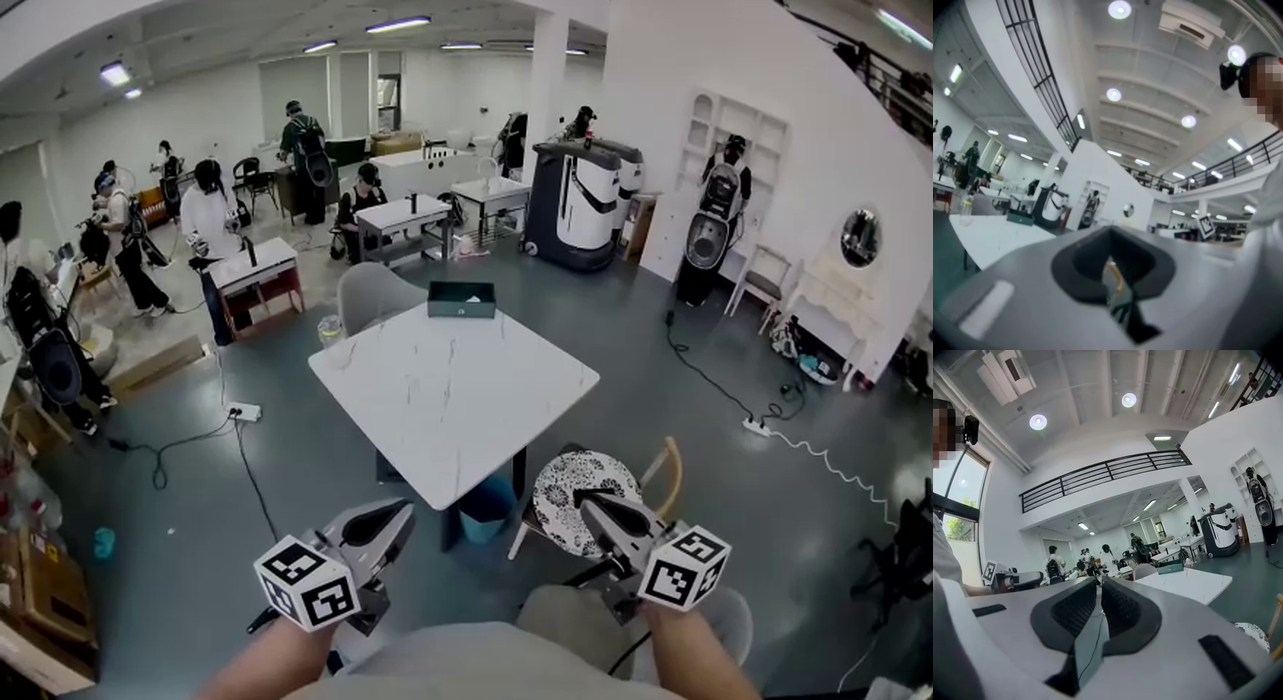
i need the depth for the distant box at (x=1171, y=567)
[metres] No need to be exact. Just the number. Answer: 0.8
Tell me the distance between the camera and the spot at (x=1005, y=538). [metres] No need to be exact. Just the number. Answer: 1.9
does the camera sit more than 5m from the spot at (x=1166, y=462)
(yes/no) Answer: No.
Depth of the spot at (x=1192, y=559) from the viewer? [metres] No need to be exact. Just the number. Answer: 2.4
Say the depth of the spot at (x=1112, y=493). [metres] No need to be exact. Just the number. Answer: 2.6
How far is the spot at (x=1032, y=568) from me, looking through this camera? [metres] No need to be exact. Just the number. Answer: 2.5
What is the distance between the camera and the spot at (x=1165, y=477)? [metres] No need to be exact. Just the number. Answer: 2.7
